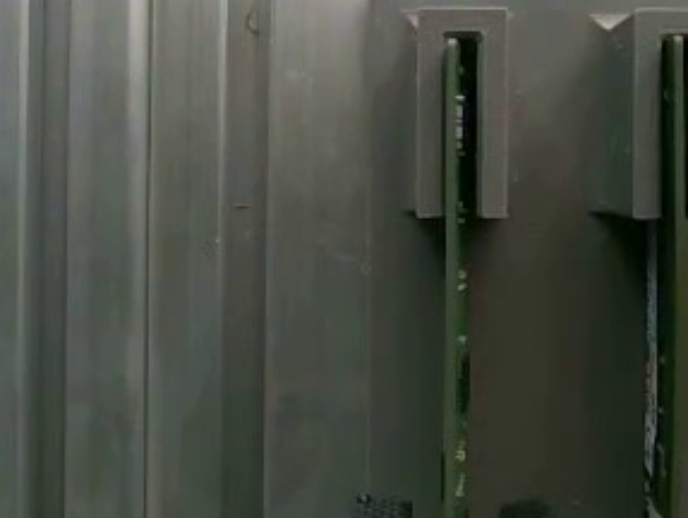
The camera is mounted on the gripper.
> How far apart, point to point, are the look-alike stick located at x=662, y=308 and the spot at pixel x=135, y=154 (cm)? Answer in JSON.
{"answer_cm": 10}
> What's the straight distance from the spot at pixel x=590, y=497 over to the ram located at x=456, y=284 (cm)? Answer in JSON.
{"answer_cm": 5}
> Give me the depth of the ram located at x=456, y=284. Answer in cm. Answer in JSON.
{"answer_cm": 16}
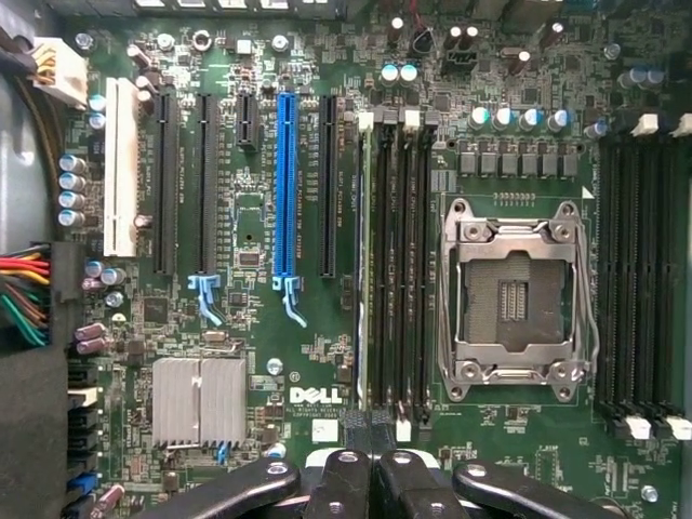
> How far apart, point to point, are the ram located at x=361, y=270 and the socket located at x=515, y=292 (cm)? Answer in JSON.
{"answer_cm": 8}
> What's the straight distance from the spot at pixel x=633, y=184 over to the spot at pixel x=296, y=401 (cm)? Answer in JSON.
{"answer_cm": 20}
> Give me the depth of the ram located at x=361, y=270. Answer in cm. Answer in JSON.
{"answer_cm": 21}
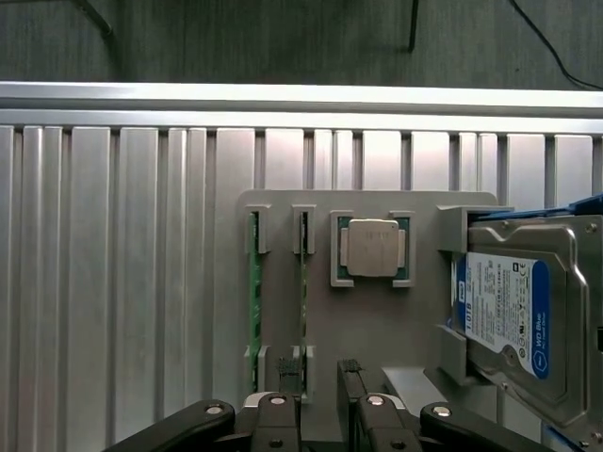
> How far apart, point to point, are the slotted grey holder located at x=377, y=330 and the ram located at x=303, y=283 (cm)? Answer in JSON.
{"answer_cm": 7}
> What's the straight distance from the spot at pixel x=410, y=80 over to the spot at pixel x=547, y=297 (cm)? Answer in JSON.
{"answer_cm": 113}
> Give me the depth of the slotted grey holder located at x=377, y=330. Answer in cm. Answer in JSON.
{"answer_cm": 29}
